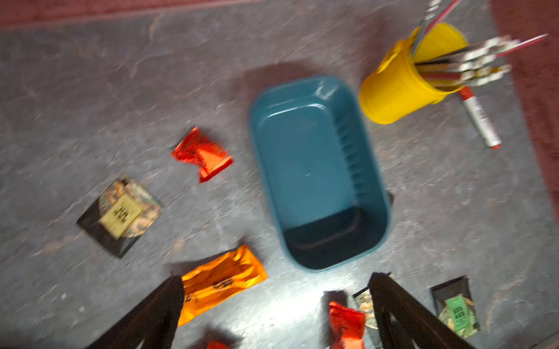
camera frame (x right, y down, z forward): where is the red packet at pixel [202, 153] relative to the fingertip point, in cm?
(-10.1, -7.6, 17.2)

